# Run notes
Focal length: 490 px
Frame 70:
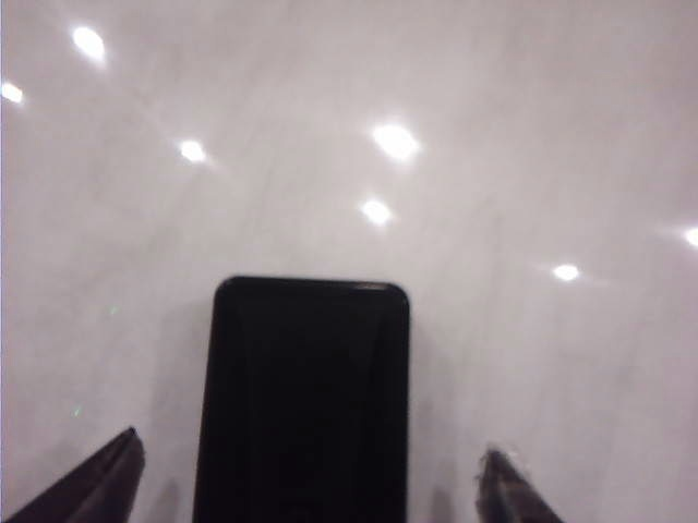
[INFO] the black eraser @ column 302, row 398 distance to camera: 13.0 centimetres
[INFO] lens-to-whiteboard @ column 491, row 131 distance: 16.7 centimetres
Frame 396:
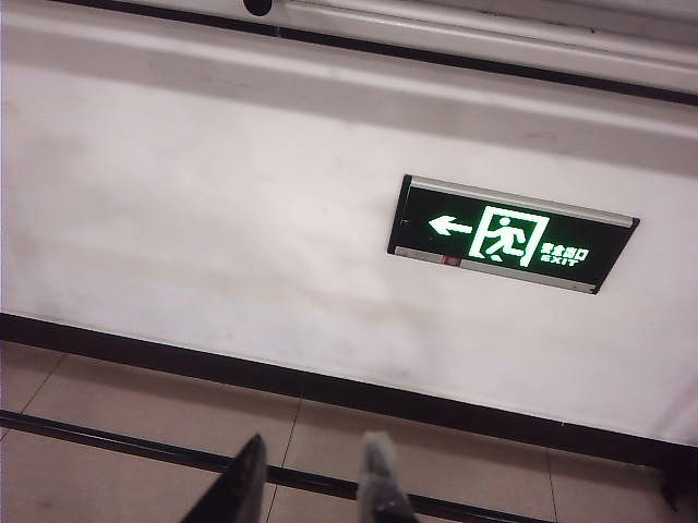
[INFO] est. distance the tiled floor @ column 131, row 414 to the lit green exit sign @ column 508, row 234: 89.7 centimetres
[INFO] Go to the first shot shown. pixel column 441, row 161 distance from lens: 16.5 centimetres
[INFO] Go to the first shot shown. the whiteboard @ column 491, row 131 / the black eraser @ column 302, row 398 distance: 10.6 centimetres
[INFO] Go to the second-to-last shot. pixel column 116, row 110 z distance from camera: 17.0 centimetres
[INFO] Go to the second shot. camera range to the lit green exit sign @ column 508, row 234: 82.1 centimetres
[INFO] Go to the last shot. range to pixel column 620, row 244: 80.0 centimetres
